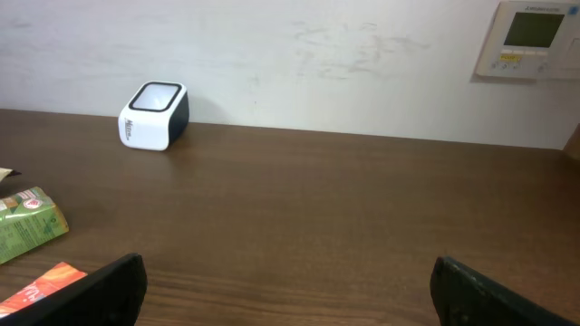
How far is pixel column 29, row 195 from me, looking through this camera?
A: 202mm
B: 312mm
B

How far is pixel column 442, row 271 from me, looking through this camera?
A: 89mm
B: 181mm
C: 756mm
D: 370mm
A

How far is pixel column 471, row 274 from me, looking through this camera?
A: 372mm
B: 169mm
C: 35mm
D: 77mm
D

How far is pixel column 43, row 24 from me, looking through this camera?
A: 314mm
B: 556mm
B

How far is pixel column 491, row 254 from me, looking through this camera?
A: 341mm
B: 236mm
A

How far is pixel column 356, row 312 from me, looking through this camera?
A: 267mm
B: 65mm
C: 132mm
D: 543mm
A

